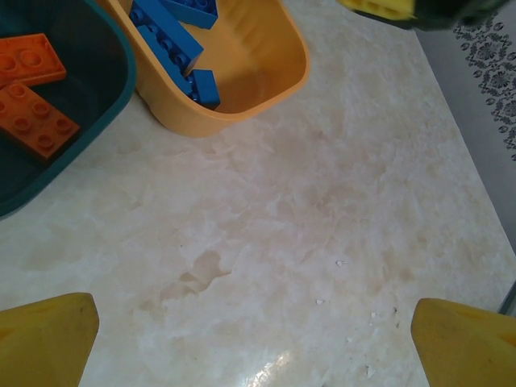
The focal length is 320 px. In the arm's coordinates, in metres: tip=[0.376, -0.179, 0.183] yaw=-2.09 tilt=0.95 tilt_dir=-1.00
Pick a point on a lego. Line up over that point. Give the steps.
Lego: at (29, 60)
Spot straight below the gripper: (128, 311)
Gap right in the picture ≈ -0.093 m
Gap up in the picture ≈ 0.161 m
Picture right, in the arm's axes = (cos(yaw), sin(yaw)) = (cos(-2.09), sin(-2.09)) = (-0.496, -0.868)
Picture up, in the arm's axes = (-sin(yaw), cos(yaw)) = (0.868, -0.496)
Move = gap right × picture right + gap up × picture up = -0.093 × (-0.496, -0.868) + 0.161 × (0.868, -0.496) = (0.186, 0.001) m
Target = tip + move = (0.376, -0.179) + (0.186, 0.001) = (0.562, -0.178) m
Length of the move = √(0.186² + 0.001²) = 0.186 m
Lined up before the move (within 0.02 m)? 0.186 ≥ 0.02, so no
